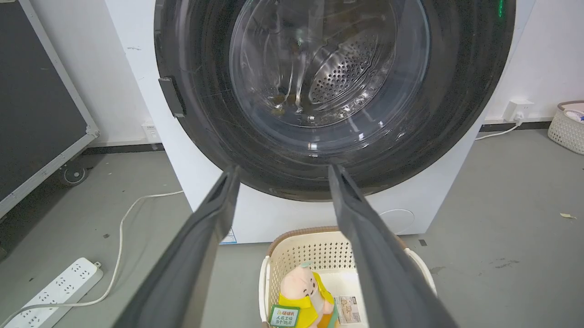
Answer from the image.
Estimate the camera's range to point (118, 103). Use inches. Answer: about 37.1 in
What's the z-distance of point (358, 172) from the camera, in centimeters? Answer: about 41.8 cm
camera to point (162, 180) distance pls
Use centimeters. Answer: about 91.5 cm
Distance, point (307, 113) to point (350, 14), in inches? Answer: about 6.8 in
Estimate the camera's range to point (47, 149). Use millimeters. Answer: about 756 mm
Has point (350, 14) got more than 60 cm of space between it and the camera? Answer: no
